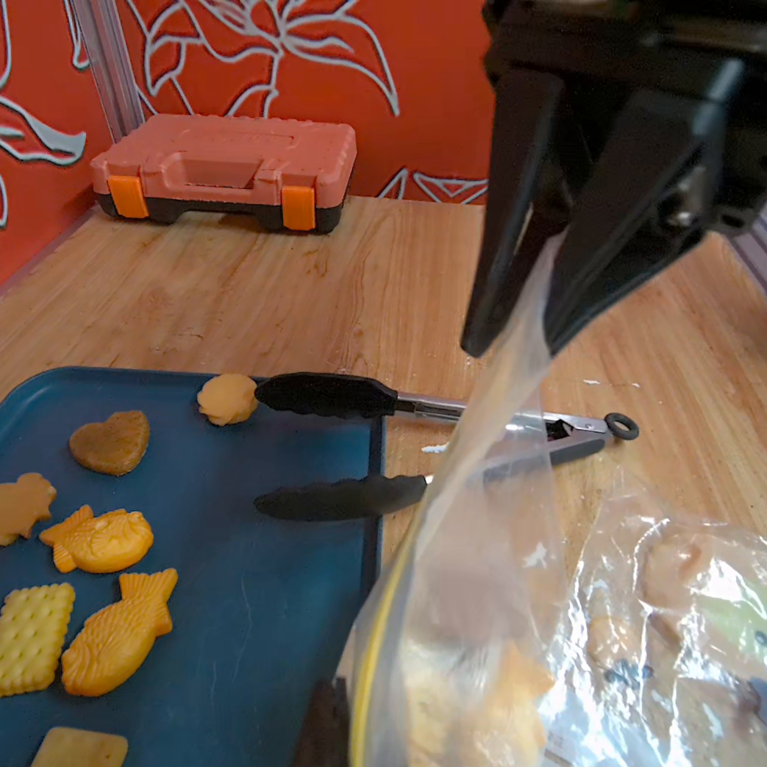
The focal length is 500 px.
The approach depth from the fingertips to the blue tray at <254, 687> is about 9.2 cm.
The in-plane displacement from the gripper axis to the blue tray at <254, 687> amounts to 4.8 cm left and 11.8 cm down.
